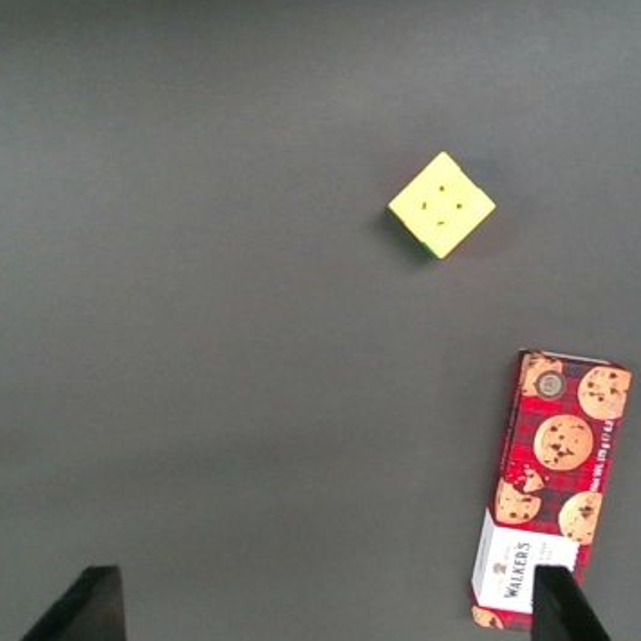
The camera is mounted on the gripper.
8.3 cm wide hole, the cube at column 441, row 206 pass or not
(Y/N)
Y

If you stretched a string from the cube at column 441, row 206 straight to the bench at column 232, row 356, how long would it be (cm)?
21.6

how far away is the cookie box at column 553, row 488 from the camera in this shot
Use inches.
22.4

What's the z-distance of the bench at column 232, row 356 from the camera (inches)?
23.1

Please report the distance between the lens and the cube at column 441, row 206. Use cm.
51.3

